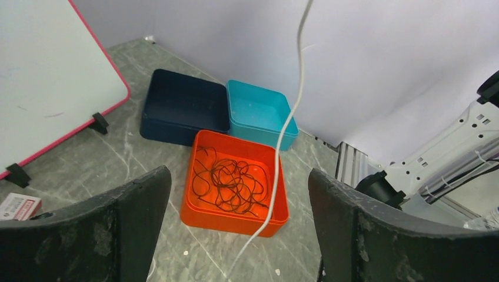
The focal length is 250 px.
To reach the whiteboard at x=63, y=84 from the image centre, should the gripper move towards or away from the image's left edge? towards
Mirror this picture across its horizontal midline: is the whiteboard at x=63, y=84 now right or left of centre? left
